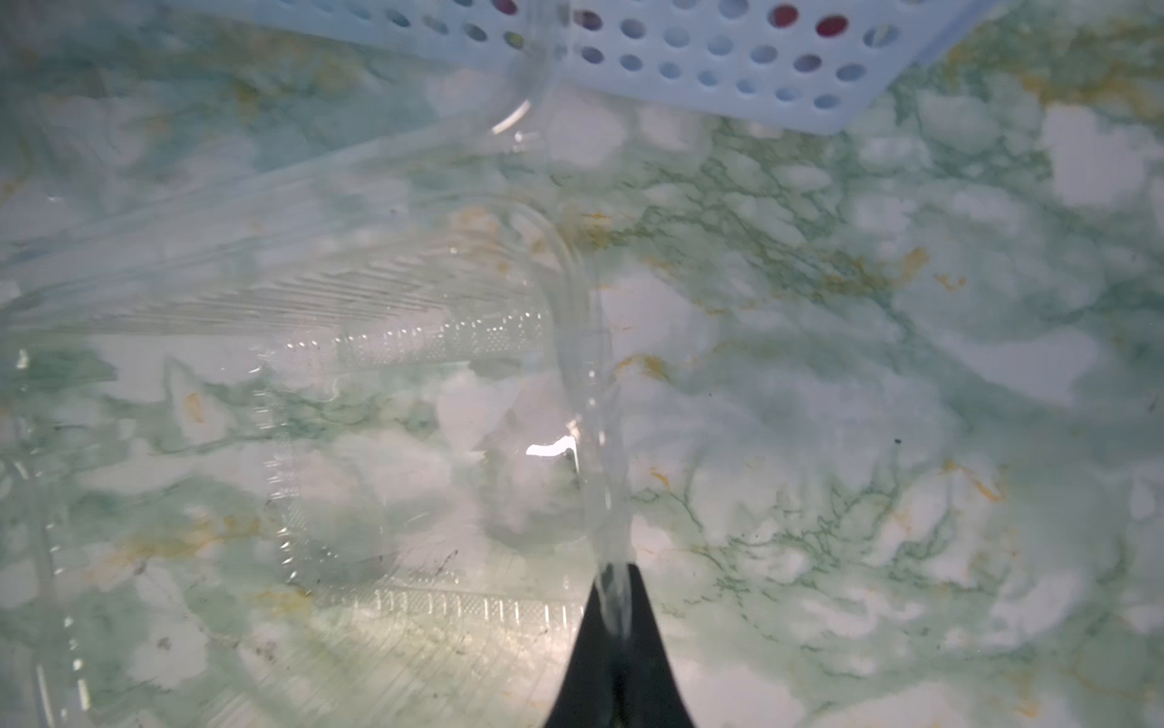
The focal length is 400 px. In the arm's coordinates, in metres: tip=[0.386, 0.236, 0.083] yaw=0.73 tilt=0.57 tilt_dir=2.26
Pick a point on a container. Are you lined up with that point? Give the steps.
Container: pixel (313, 458)
Going straight down, the gripper lands at: (606, 587)
Offset right in the picture: about -0.118 m
Offset up in the picture: about 0.018 m
Picture right, in the arm's axes = (cos(yaw), sin(yaw)) = (cos(0.73), sin(0.73)) = (0.745, 0.667)
Picture up, in the arm's axes = (-sin(yaw), cos(yaw)) = (-0.667, 0.745)
Move = offset right * picture right + offset up * picture up = -0.118 * (0.745, 0.667) + 0.018 * (-0.667, 0.745) = (-0.100, -0.065) m
Goal = tip + move = (0.386, 0.236) + (-0.100, -0.065) = (0.286, 0.171) m
Length of the move = sqrt((-0.100)^2 + (-0.065)^2) = 0.119 m
Lined up (within 0.02 m)? 0.119 >= 0.02, so no
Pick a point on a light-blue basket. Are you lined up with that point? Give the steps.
Light-blue basket: pixel (790, 64)
Going straight down, the gripper lands at: (606, 587)
Offset right in the picture: about 0.062 m
Offset up in the picture: about 0.147 m
Picture right, in the arm's axes = (cos(yaw), sin(yaw)) = (cos(0.73), sin(0.73)) = (0.745, 0.667)
Picture up, in the arm's axes = (-sin(yaw), cos(yaw)) = (-0.667, 0.745)
Move = offset right * picture right + offset up * picture up = 0.062 * (0.745, 0.667) + 0.147 * (-0.667, 0.745) = (-0.052, 0.151) m
Goal = tip + move = (0.386, 0.236) + (-0.052, 0.151) = (0.334, 0.387) m
Length of the move = sqrt((-0.052)^2 + 0.151^2) = 0.160 m
Lined up (within 0.02 m)? 0.160 >= 0.02, so no
